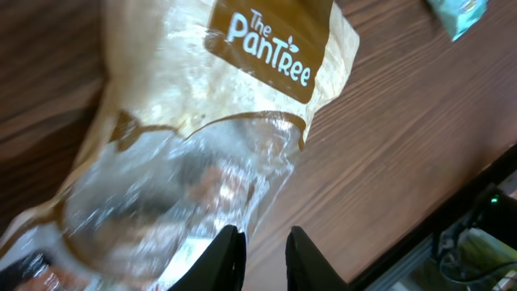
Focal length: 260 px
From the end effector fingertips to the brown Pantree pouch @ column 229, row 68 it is 3 inches.
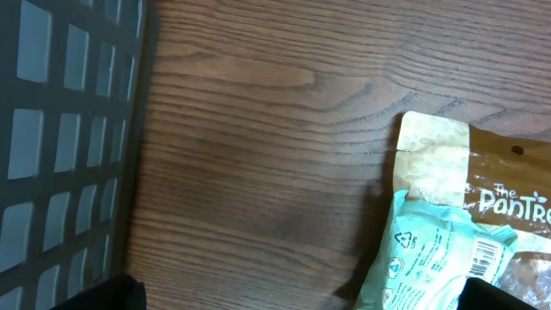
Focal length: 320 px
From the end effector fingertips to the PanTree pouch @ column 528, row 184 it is 7 inches.
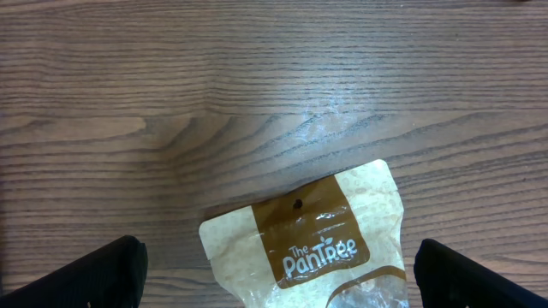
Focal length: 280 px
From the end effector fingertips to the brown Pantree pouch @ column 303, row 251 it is 4 inches.
